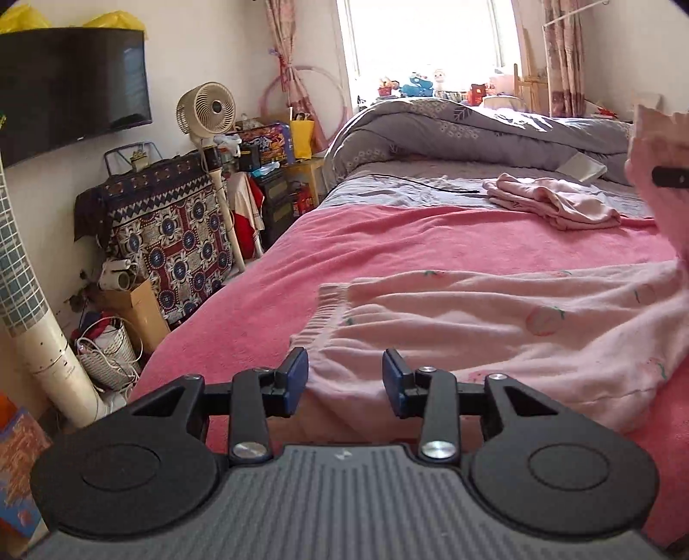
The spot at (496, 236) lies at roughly 16.9 in from the camera.
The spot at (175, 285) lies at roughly 49.4 in from the camera.
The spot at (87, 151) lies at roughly 36.9 in from the camera.
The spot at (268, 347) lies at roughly 9.2 in from the camera.
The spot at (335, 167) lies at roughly 43.0 in from the camera.
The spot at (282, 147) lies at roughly 77.3 in from the camera.
